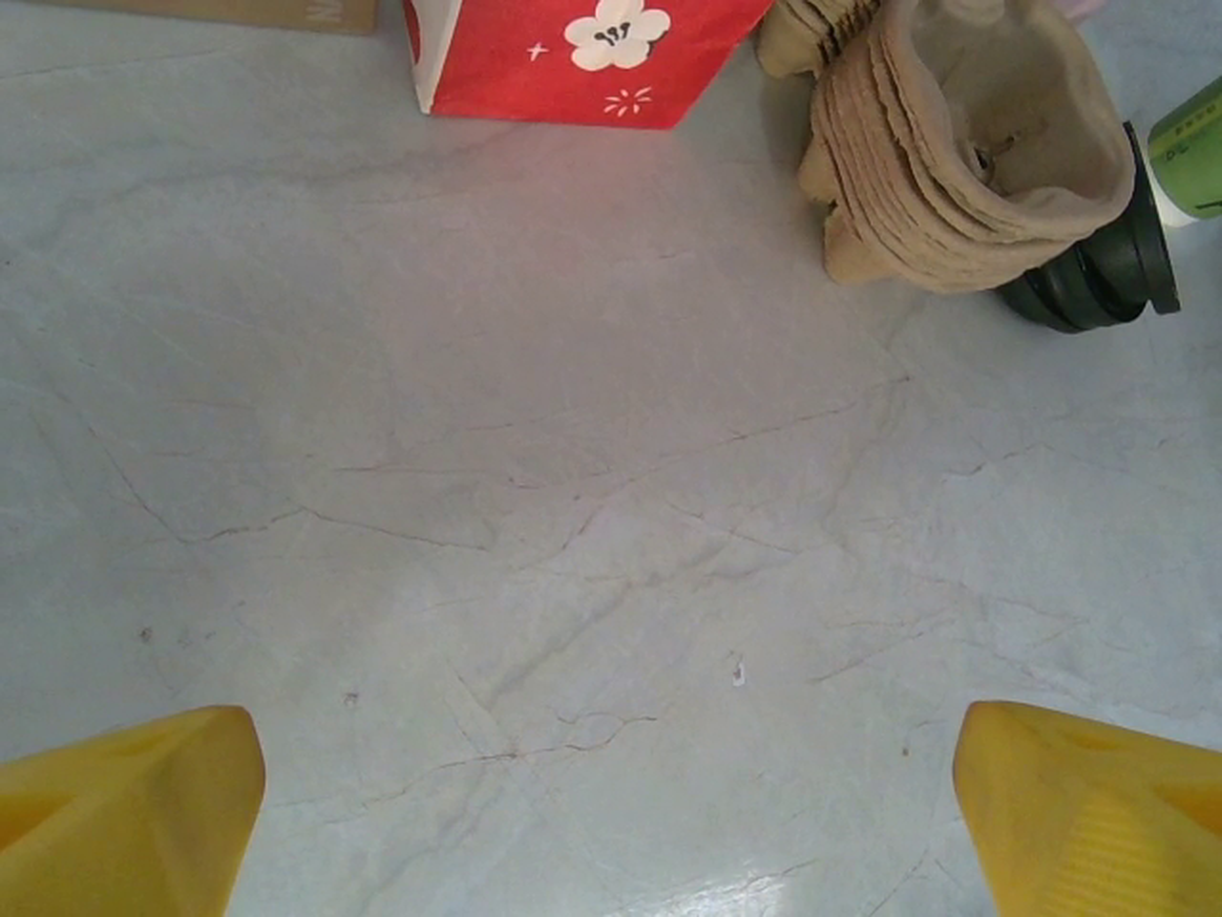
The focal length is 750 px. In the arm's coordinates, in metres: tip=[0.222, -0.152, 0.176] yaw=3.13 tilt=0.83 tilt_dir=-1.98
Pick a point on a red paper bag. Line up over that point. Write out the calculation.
Red paper bag: at (575, 62)
Going straight down, the gripper lands at: (405, 711)
Offset right in the image ≈ 0.037 m
Offset up in the image ≈ 0.220 m
Image right, in the arm's axes = (cos(yaw), sin(yaw)) = (cos(3.13), sin(3.13)) = (-1.000, 0.012)
Image up, in the arm's axes = (-sin(yaw), cos(yaw)) = (-0.012, -1.000)
Move = offset right × image right + offset up × image up = 0.037 × (-1.000, 0.012) + 0.220 × (-0.012, -1.000) = (-0.040, -0.220) m
Goal = tip + move = (0.222, -0.152) + (-0.040, -0.220) = (0.182, -0.372) m
Distance to move = √((-0.040)² + (-0.220)²) = 0.224 m
Lined up already (within 0.02 m)? 0.224 ≥ 0.02, so no
